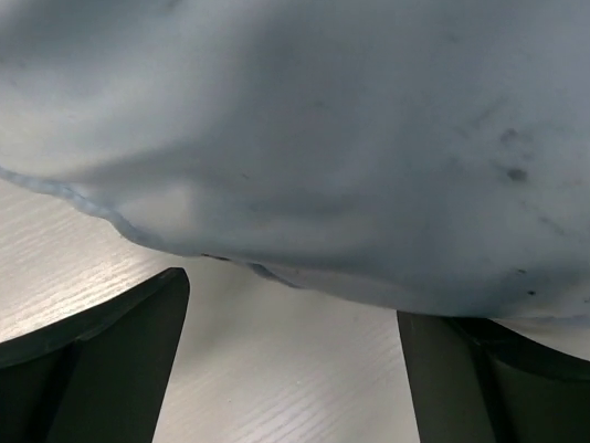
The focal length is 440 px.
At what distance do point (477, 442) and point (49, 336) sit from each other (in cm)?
8.6

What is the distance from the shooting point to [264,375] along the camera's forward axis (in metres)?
0.206

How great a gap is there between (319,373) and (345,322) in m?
0.028

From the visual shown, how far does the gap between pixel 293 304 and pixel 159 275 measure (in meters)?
0.085

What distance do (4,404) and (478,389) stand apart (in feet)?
0.251

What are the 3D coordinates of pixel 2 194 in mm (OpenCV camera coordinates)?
(-125, -11, 188)

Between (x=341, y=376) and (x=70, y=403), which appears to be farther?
(x=341, y=376)

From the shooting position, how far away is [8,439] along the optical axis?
6.4cm

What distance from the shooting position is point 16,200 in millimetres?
189

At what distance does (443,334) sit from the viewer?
0.319 ft

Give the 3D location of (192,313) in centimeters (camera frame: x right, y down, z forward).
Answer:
(-4.7, 4.3, 20.1)

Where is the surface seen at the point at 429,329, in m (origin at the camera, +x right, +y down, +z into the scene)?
(0.034, 0.028, 0.109)

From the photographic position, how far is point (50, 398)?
73mm

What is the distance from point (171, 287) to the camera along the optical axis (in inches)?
5.34

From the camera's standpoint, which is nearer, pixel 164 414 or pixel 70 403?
pixel 70 403

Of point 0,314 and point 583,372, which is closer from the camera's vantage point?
point 583,372

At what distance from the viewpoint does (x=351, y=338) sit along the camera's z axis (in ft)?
0.701

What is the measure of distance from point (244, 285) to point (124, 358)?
0.105 m

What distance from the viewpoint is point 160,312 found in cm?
12.6

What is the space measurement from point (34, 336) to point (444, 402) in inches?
3.51

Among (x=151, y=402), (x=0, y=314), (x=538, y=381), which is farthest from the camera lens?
(x=0, y=314)

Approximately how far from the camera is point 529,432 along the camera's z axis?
0.059m

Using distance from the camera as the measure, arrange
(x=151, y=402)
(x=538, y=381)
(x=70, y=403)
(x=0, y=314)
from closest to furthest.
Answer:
(x=538, y=381)
(x=70, y=403)
(x=151, y=402)
(x=0, y=314)
